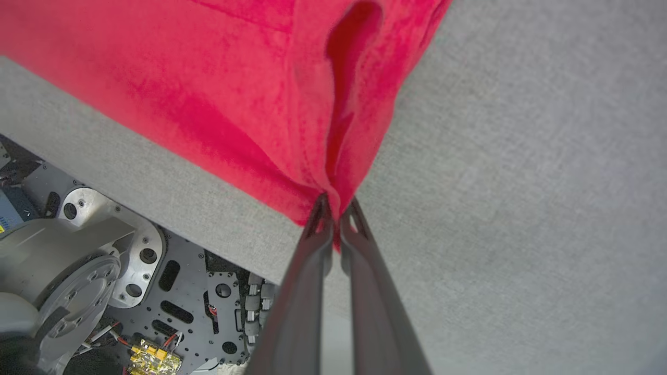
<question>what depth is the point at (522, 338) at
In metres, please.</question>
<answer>The point at (522, 338) sits about 0.170 metres away.</answer>
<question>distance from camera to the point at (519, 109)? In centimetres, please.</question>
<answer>13.0 centimetres.</answer>
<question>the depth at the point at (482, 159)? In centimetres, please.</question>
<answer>Its depth is about 13.8 centimetres.</answer>
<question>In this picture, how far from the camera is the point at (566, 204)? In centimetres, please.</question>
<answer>About 14.2 centimetres from the camera.</answer>
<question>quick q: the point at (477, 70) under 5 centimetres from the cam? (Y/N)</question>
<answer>N</answer>
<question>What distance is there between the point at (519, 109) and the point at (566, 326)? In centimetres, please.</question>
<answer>approx 15.4 centimetres</answer>
